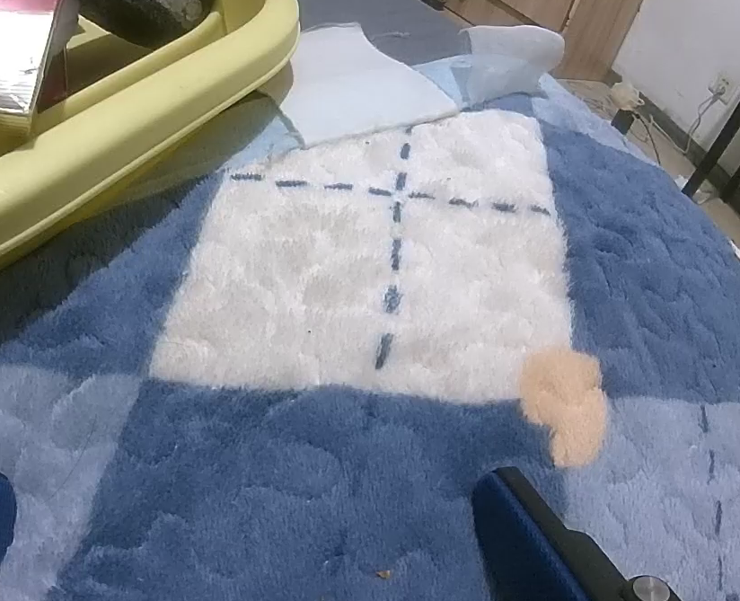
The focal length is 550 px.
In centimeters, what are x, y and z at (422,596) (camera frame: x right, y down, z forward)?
(1.6, 6.9, 11.7)

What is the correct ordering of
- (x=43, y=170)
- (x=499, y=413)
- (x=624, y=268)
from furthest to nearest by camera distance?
(x=624, y=268), (x=499, y=413), (x=43, y=170)

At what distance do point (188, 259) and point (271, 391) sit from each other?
0.166 feet

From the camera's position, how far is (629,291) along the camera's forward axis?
0.198 meters

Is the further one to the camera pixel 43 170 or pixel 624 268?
pixel 624 268

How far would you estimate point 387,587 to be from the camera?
117 millimetres

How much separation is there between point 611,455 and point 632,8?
186.6 cm

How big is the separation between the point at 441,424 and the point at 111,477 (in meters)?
0.087

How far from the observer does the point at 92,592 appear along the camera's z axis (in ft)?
0.325

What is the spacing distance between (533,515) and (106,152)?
0.132m

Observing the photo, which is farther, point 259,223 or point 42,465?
point 259,223

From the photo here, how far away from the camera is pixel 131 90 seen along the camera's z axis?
0.132m

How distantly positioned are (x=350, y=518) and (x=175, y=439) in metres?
0.048

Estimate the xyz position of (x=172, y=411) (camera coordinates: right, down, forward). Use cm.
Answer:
(-5.0, 2.9, 13.2)

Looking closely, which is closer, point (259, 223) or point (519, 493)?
point (519, 493)

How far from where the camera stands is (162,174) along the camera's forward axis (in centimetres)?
17.5

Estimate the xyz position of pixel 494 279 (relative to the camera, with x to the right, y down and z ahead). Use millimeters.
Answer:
(42, -7, 183)

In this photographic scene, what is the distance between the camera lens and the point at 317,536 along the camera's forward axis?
121 millimetres

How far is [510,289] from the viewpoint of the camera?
18.2 centimetres

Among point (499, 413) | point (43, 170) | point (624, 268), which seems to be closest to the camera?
point (43, 170)

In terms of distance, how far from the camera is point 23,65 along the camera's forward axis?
11.1 centimetres

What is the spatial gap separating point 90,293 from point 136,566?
81 mm

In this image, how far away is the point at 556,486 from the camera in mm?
143
